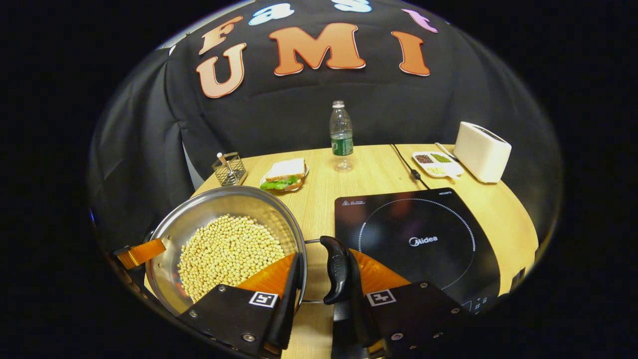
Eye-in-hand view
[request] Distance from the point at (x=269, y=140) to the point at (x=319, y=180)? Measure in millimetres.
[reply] 335 mm.
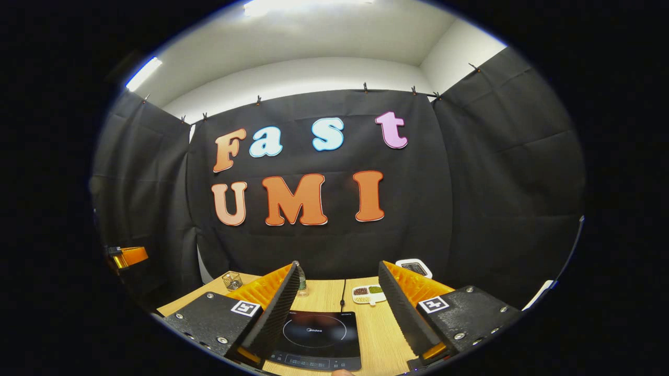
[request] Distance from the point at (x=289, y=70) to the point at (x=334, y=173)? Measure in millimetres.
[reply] 1210 mm.
